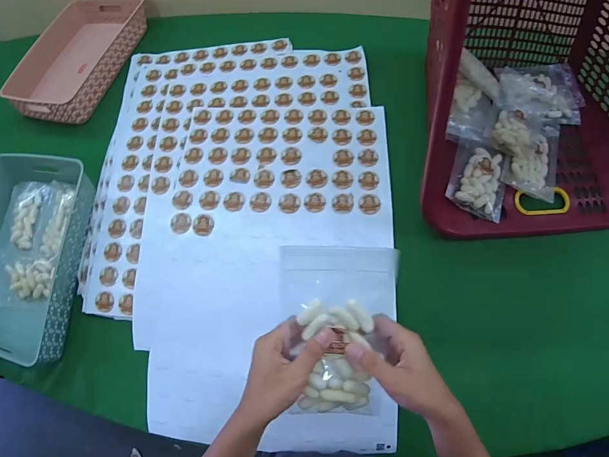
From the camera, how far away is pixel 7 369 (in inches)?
18.16

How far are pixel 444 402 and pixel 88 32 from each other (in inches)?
37.84

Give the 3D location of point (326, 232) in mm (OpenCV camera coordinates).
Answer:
(30, 6, 547)

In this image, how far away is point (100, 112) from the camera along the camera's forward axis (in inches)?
25.63

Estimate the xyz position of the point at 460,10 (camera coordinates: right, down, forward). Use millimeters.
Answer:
(130, -177, 273)

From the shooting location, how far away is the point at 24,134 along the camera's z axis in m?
0.663

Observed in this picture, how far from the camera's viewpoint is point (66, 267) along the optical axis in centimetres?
49.9

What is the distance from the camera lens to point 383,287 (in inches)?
13.30

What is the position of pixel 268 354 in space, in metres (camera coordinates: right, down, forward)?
(-0.031, 0.111, 0.335)

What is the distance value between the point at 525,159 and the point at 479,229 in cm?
14.0

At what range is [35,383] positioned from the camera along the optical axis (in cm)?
47.5

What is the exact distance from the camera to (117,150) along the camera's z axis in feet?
2.001

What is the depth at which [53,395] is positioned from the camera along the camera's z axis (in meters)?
0.494

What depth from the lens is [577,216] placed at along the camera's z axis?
0.521m
